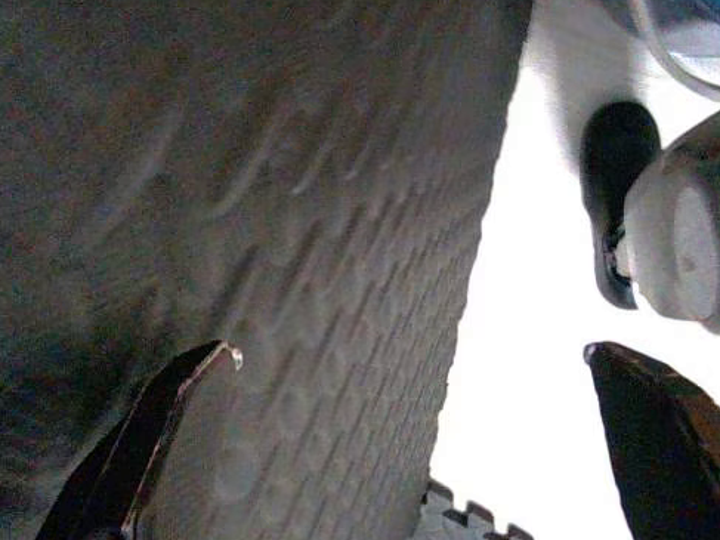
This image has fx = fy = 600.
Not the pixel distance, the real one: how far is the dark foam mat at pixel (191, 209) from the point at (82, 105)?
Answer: 31 millimeters
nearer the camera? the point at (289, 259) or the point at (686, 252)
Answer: The point at (289, 259)
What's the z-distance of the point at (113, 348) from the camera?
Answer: 107 millimeters
